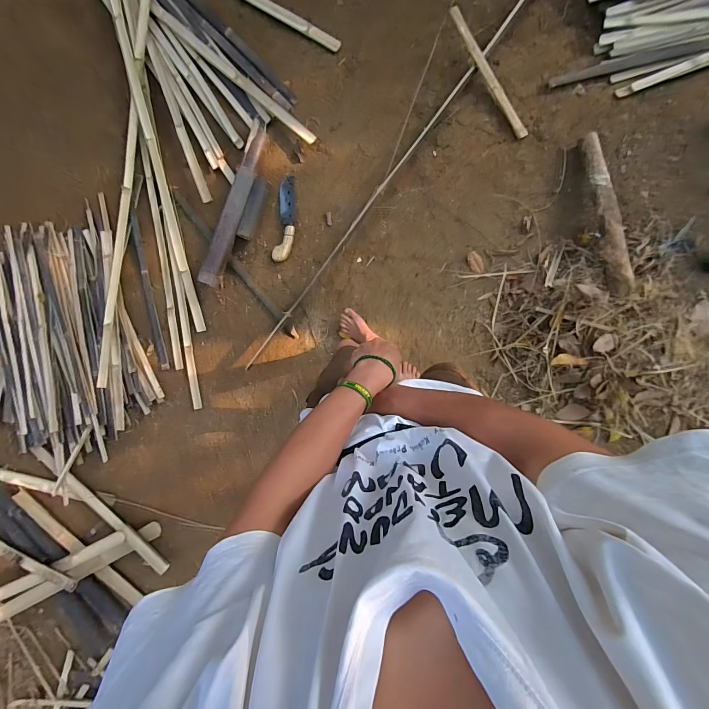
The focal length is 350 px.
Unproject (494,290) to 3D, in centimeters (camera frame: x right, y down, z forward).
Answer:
(55.5, -25.5, 137.5)

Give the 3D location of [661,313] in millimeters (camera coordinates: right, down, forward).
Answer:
(1117, -152, 1268)

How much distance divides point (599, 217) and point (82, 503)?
8.330 feet

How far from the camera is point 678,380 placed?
129.2 centimetres

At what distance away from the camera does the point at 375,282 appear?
1.46m

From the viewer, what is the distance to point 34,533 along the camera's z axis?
1708 millimetres

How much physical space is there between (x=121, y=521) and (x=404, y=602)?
198.2 cm

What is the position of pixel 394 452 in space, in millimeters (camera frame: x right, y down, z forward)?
(46, 112, 403)

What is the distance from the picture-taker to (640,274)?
1.20 metres

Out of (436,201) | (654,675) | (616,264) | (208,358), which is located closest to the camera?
(654,675)

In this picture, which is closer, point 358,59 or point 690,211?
point 690,211

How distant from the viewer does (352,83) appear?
148.8 cm

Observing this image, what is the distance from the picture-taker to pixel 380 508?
0.31 metres

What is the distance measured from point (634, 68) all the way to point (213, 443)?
7.574ft

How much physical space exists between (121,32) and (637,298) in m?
2.48

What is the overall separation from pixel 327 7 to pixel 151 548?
8.510 feet

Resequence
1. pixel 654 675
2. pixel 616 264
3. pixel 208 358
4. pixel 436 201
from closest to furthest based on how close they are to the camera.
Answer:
pixel 654 675, pixel 616 264, pixel 436 201, pixel 208 358

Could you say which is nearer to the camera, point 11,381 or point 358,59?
point 358,59

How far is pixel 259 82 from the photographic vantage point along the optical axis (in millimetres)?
1538

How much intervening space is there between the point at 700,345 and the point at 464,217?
0.97 metres

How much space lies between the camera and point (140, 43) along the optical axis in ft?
5.18

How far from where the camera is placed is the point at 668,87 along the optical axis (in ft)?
4.29
